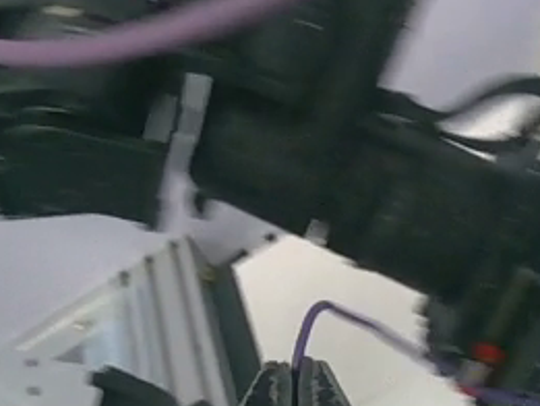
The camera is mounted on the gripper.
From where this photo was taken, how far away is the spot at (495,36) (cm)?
75.6 cm

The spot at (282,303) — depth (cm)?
67.6 cm

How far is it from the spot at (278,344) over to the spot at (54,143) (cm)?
42.9 cm

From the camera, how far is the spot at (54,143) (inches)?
10.6 in

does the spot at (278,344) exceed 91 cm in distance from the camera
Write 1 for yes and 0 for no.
0

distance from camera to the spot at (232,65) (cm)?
25.6 cm

